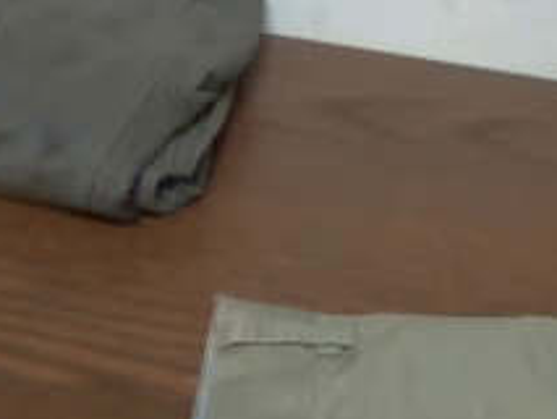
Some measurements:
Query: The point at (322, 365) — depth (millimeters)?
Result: ~338 mm
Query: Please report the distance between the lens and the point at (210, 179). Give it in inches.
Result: ~18 in
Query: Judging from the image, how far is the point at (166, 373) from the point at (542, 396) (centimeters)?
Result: ~15 cm
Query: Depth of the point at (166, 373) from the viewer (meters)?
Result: ~0.33 m
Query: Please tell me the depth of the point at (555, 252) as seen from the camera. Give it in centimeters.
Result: ~41 cm
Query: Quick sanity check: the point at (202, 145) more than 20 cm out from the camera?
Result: yes
